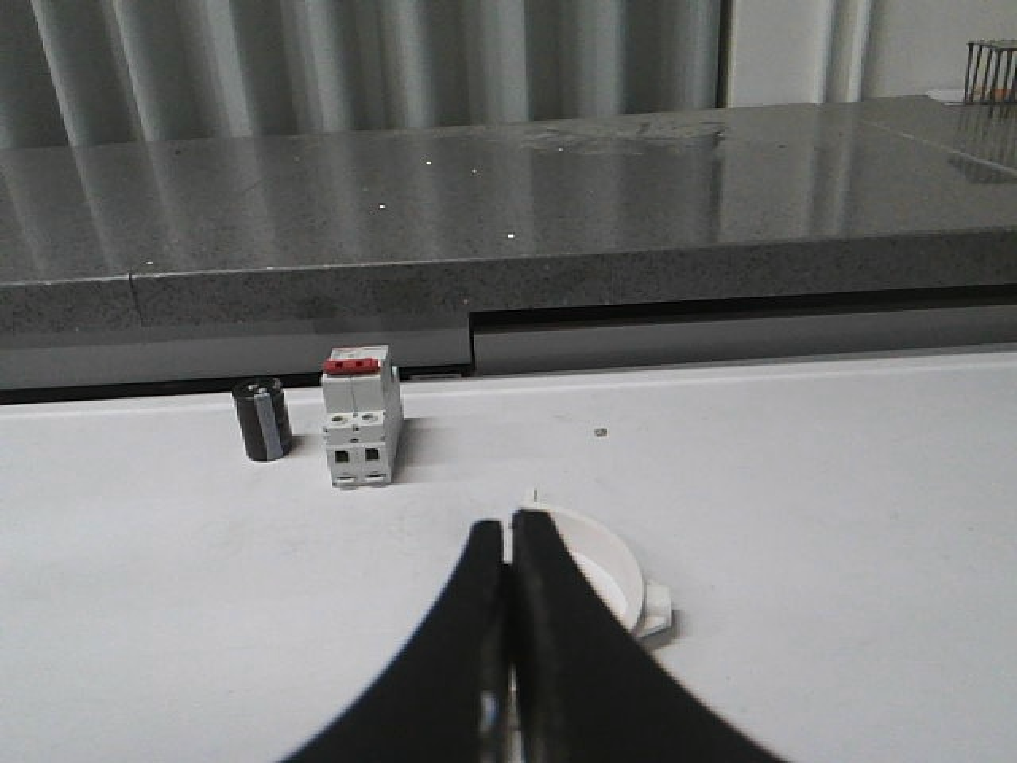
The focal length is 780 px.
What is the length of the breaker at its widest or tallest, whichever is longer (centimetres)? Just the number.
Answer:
8.1
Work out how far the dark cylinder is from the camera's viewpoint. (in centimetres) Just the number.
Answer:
47.7
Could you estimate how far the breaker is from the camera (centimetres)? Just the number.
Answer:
45.1
